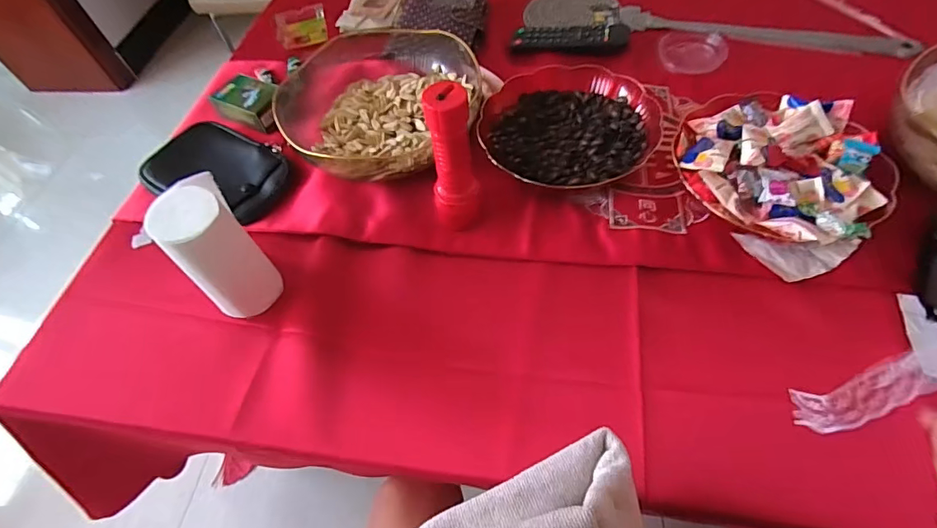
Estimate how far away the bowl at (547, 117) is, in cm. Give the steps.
Edges: (475, 129), (660, 129)
Real size ≈ 21.4 cm
Apparent size = 660 - 475 = 185 px
Focal length ≈ 460 px
Distance = focal length * real size / apparent size = 460 * 21.4 / 185 = 53.2 cm
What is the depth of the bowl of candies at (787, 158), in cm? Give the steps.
Edges: (674, 159), (899, 179)
Real size ≈ 23.1 cm
Apparent size = sqrt((899 - 674)^2 + (179 - 159)^2) = 226 px
Distance = focal length * real size / apparent size = 460 * 23.1 / 226 = 47.0 cm
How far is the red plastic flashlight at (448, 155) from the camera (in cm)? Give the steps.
Edges: (442, 81), (462, 227)
Real size ≈ 14.5 cm
Apparent size = sqrt((462 - 442)^2 + (227 - 81)^2) = 147 px
Distance = focal length * real size / apparent size = 460 * 14.5 / 147 = 45.4 cm
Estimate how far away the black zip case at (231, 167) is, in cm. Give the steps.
Edges: (153, 153), (284, 198)
Real size ≈ 16.5 cm
Apparent size = sqrt((284 - 153)^2 + (198 - 153)^2) = 139 px
Distance = focal length * real size / apparent size = 460 * 16.5 / 139 = 54.6 cm
